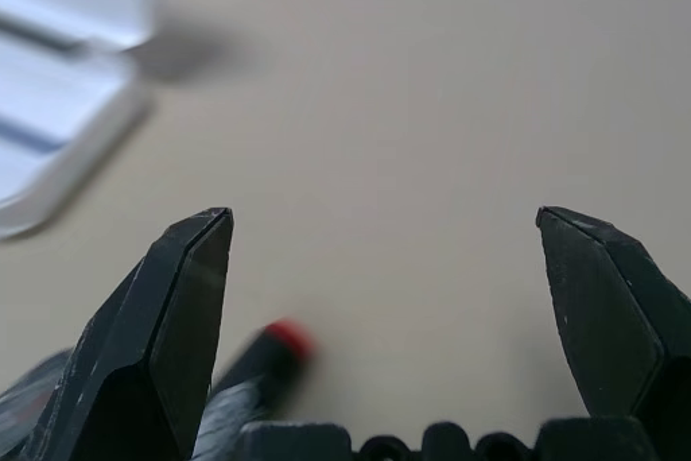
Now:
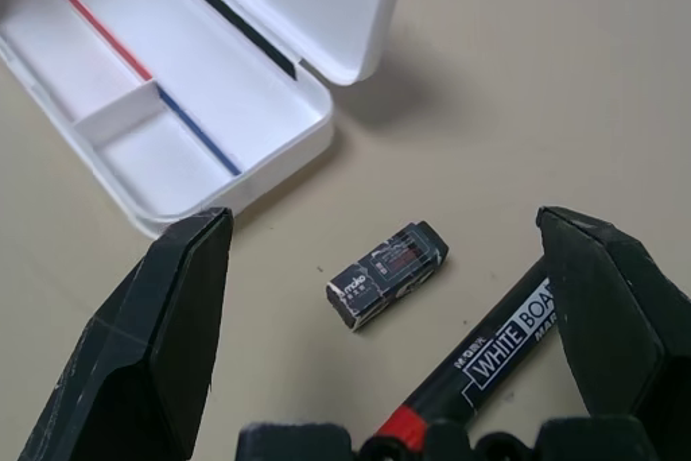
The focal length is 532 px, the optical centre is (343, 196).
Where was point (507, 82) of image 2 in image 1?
[223, 151]
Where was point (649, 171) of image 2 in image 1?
[371, 238]
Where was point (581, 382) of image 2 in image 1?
on the gripper
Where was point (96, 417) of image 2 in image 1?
on the gripper
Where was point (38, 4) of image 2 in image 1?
out of view
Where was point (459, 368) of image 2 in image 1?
out of view
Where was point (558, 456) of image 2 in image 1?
on the gripper
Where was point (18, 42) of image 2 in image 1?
out of view
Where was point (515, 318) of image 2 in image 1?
hidden
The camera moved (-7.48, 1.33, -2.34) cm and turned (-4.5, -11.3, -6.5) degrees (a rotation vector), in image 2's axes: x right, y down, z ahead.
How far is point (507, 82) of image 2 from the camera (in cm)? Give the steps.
In image 1: (223, 151)
Lens distortion: small
Corrected for the turn = (223, 151) rotated by (4.5, 11.3, 6.5) degrees = (337, 103)
Disparity in x = 337 - 507 = -170 px
Pixels from centre = 337 - 343 = -6 px
Depth = (focal length * move right - pixels from centre * move ahead) / disparity = (532 * (-7.48) - (-6) * (-2.34)) / (-170) = (-3979.36 - 14.04) / (-170) = -3993.4 / (-170) = 23.5 cm
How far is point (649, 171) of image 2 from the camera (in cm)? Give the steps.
In image 1: (371, 238)
Lens distortion: small
Corrected for the turn = (371, 238) rotated by (4.5, 11.3, 6.5) degrees = (476, 206)
Disparity in x = 476 - 649 = -173 px
Pixels from centre = 476 - 343 = 133 px
Depth = (focal length * move right - pixels from centre * move ahead) / disparity = (532 * (-7.48) - 133 * (-2.34)) / (-173) = (-3979.36 - (-311.22)) / (-173) = -3668.14 / (-173) = 21.2 cm
